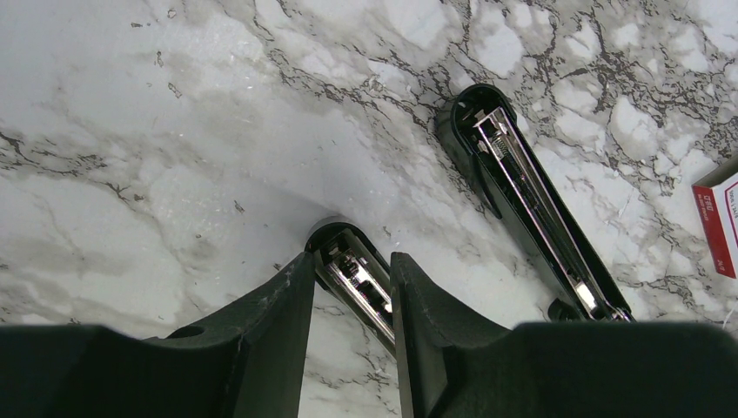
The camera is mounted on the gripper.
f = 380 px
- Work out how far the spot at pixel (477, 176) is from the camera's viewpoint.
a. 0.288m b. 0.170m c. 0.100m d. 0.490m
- b.
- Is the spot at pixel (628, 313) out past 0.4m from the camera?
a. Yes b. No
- b.
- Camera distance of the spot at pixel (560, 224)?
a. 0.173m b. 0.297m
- a.
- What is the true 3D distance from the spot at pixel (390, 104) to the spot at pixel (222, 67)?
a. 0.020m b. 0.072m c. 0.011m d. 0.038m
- b.
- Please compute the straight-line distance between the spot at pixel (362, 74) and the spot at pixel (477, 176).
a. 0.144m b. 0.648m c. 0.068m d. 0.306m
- c.
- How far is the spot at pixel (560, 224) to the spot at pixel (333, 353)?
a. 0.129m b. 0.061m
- a.
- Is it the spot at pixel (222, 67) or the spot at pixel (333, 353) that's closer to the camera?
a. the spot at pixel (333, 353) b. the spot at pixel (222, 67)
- b.
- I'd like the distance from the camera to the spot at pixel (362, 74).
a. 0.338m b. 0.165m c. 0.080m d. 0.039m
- b.
